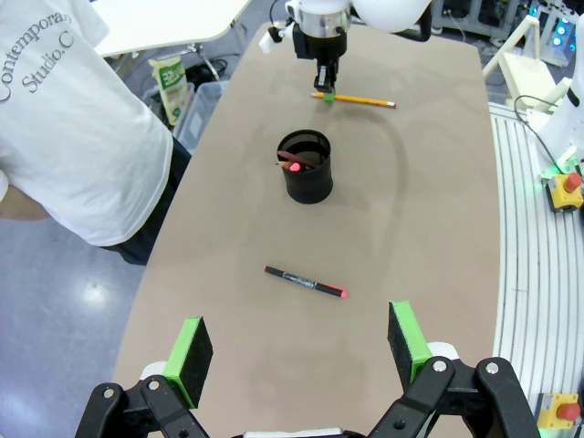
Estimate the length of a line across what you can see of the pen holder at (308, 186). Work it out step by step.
Actual size ≈ 12.4 cm
Edge pixels: (299, 130), (316, 202)
Size in pixels = sqrt((316 - 299)^2 + (202 - 130)^2) = 74 px
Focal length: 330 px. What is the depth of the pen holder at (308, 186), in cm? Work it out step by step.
Depth = focal length * actual size / size in pixels = 330 * 12.4 / 74 = 55.3 cm
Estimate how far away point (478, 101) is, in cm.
62.0
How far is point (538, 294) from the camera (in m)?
0.565
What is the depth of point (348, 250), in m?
0.528
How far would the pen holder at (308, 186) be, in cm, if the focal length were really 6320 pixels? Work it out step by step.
Depth = focal length * actual size / size in pixels = 6320 * 12.4 / 74 = 1059.0 cm
